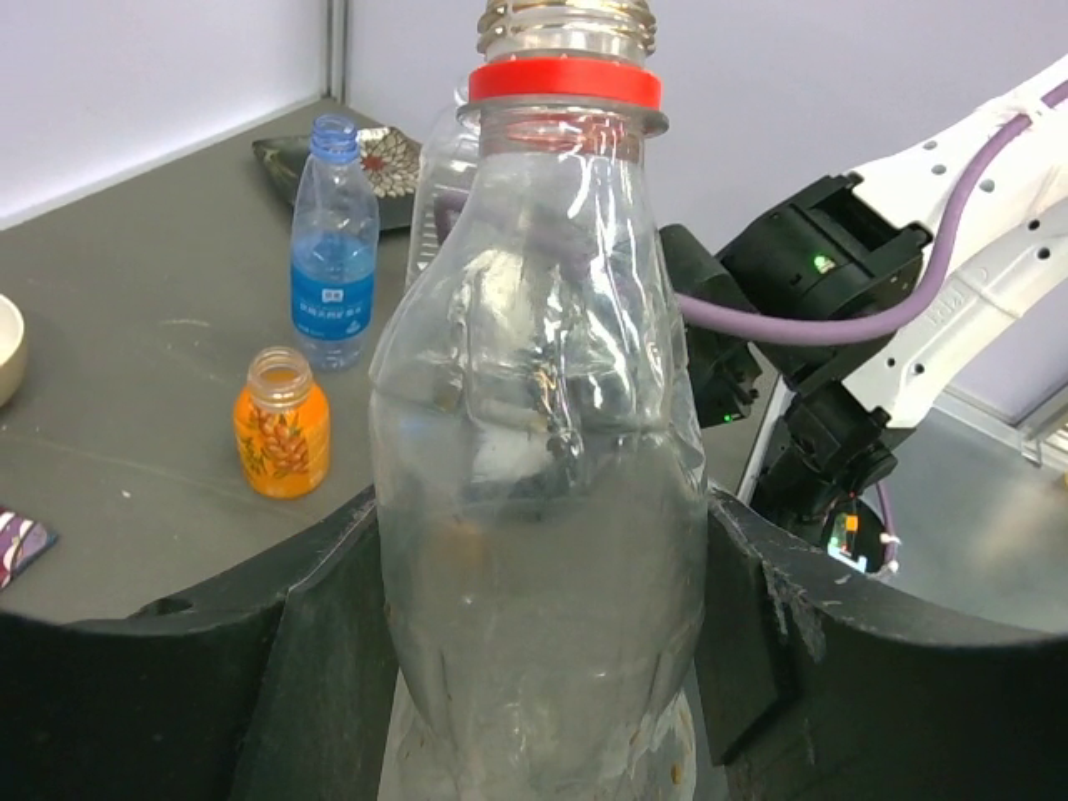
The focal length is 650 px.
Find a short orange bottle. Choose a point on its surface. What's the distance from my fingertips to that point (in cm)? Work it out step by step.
Where the fingertips would meet: at (546, 485), depth ≈ 14.9 cm
Short orange bottle: at (279, 409), depth ≈ 42.8 cm
Ahead = object depth − fingertip depth = 42.8 − 14.9 = 27.9 cm
Right of the fingertips ≈ -17.4 cm
Down from the fingertips ≈ -1.4 cm
Total distance = √(ahead² + right² + down²) = √(27.9² + (-17.4)² + (-1.4)²) = 32.9 cm
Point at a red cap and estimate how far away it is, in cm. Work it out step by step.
Pixel: (618, 82)
Edge pixels: (471, 77), (661, 86)
Span in pixels = √((661 − 471)² + (86 − 77)²) = 190 px
Real span ≈ 2.7 cm
Distance from the camera = focal length × real span ÷ span in pixels = 650 × 2.7 ÷ 190 = 9.2 cm
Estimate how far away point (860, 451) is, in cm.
49.3
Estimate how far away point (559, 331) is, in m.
0.09
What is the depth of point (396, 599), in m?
0.10
